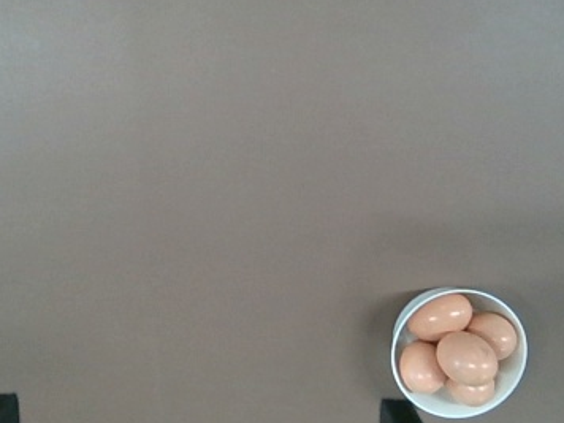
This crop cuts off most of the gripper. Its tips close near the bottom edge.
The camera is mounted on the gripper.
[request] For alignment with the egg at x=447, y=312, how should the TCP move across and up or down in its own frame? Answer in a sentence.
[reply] Move 192mm to the right and 92mm down.
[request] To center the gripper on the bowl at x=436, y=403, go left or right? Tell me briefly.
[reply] Right.
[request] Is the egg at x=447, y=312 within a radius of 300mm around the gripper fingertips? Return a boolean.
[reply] false
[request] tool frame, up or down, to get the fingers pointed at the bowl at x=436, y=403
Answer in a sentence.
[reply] Shift down.
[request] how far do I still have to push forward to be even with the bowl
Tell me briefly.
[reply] 356mm along the approach axis.
